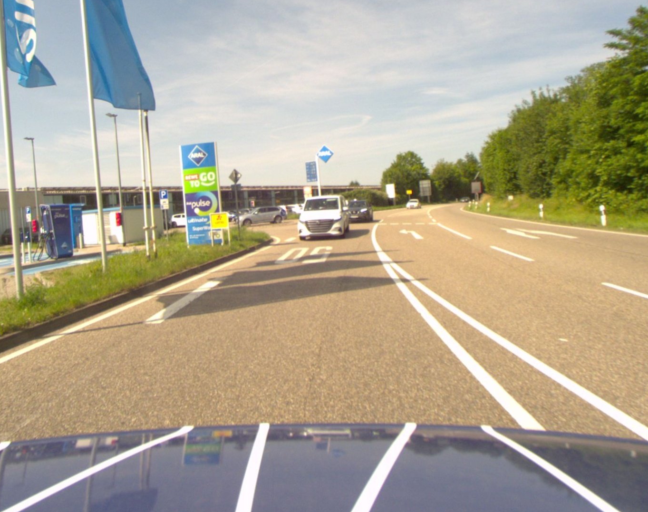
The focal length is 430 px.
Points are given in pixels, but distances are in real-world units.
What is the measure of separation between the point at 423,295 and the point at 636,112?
20.0 metres

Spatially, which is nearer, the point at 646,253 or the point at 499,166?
the point at 646,253

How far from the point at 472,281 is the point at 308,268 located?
12.5 ft

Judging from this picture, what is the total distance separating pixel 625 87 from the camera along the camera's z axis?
863 inches

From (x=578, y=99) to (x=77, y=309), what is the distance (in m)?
41.9

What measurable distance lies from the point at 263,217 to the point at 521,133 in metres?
23.9

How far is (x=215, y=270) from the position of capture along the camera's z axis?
11.2m

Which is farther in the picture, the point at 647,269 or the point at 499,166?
the point at 499,166

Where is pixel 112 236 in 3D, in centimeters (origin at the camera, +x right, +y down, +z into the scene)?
(-1133, -97, 2156)

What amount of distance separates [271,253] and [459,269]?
20.9 ft

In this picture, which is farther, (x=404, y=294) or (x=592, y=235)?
(x=592, y=235)

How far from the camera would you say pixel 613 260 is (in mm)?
12017

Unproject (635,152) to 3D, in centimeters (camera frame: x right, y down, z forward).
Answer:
(1467, -511, 2278)

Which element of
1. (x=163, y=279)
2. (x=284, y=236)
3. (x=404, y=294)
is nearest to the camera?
(x=404, y=294)

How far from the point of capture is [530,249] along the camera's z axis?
14.5m

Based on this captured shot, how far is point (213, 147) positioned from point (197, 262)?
555 centimetres

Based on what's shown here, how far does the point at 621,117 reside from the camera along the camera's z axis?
23.7m

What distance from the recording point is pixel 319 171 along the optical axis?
49.5m

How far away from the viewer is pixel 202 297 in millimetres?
7996

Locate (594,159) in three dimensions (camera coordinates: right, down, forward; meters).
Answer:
(15.31, -5.79, 27.19)

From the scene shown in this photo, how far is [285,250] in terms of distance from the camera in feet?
50.6

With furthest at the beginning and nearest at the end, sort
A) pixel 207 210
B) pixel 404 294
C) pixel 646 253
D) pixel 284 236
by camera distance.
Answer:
1. pixel 284 236
2. pixel 207 210
3. pixel 646 253
4. pixel 404 294

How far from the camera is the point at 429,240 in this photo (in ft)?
57.4
